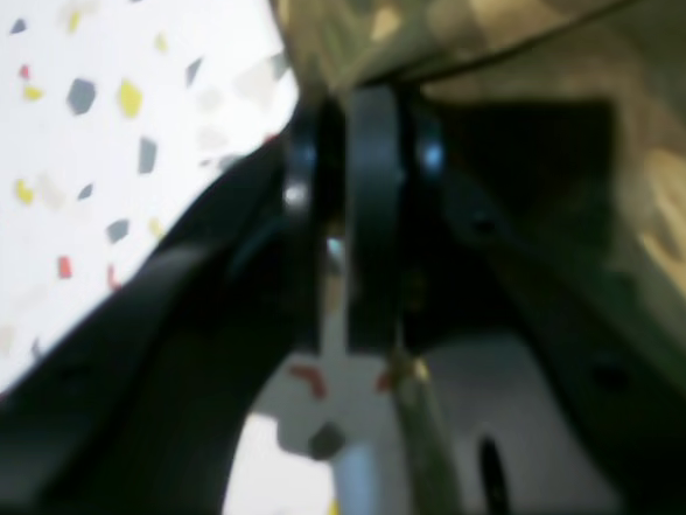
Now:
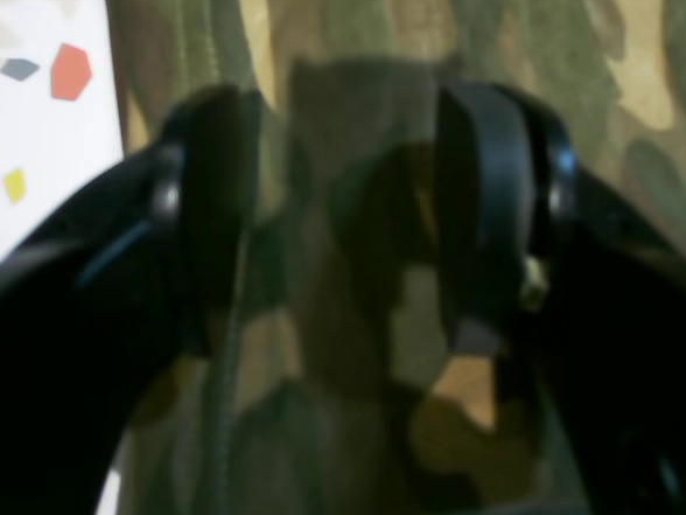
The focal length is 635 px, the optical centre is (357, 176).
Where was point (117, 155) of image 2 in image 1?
hidden
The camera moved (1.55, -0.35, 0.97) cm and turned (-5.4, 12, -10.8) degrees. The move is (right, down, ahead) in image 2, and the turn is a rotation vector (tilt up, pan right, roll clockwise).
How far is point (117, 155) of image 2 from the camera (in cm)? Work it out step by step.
Same point in image 1: hidden, so can't triangulate
Estimated depth ~ 14.6 cm
